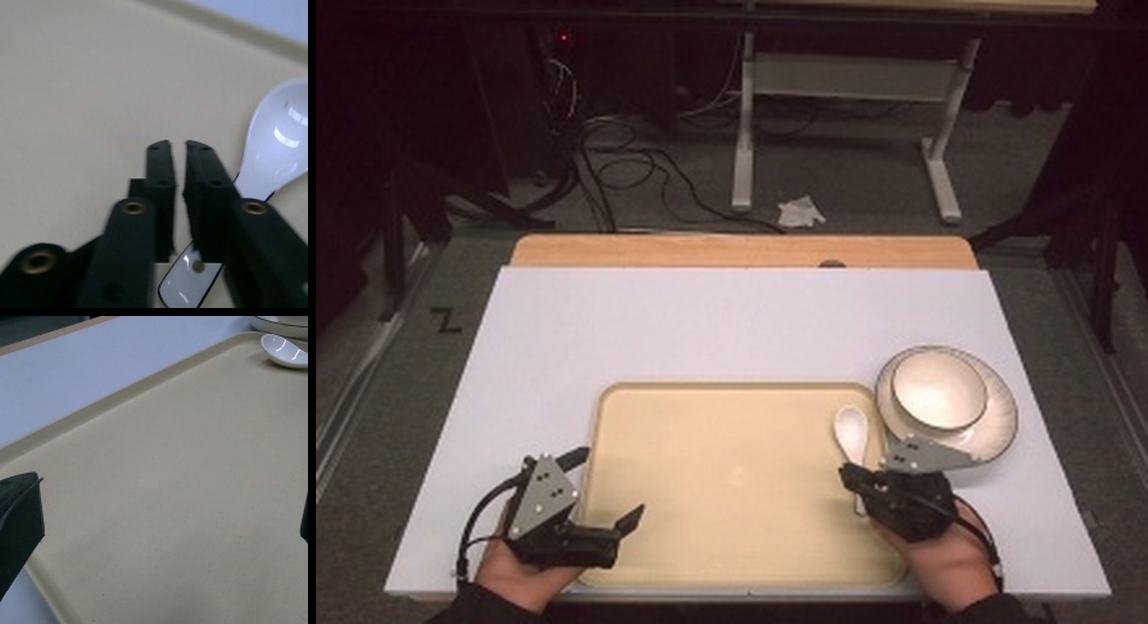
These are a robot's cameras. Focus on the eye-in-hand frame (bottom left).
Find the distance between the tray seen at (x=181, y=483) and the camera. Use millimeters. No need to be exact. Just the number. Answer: 199
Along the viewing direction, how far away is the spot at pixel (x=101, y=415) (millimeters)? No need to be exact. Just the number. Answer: 262
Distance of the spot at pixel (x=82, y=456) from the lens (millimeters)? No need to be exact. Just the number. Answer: 222
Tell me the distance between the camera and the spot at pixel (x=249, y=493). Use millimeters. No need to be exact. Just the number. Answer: 192
